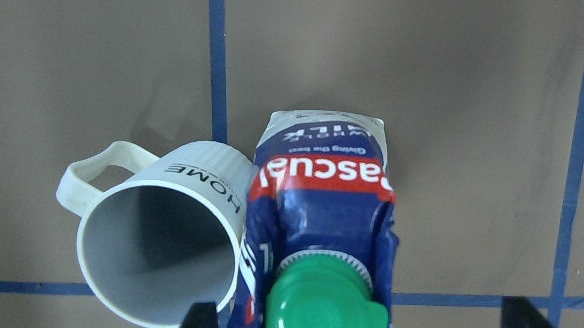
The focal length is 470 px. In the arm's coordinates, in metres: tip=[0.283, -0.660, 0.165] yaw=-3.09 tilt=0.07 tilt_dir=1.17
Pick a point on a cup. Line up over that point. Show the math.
Cup: at (158, 244)
Spot straight below the gripper: (356, 309)
Gap right in the image ≈ -0.120 m
Gap up in the image ≈ -0.027 m (as if seen from straight overhead; perspective puts the point's pixel above the landing spot)
Image right, in the arm's axes = (cos(yaw), sin(yaw)) = (cos(-3.09), sin(-3.09)) = (-0.999, -0.052)
Image up, in the arm's axes = (-sin(yaw), cos(yaw)) = (0.052, -0.999)
Move = gap right · image right + gap up · image up = -0.120 · (-0.999, -0.052) + (-0.027) · (0.052, -0.999) = (0.118, 0.033) m
Goal = tip + move = (0.283, -0.660) + (0.118, 0.033) = (0.401, -0.627) m
Distance to move = √(0.118² + 0.033²) = 0.123 m
Already lined up (within 0.02 m)? 0.123 ≥ 0.02, so no
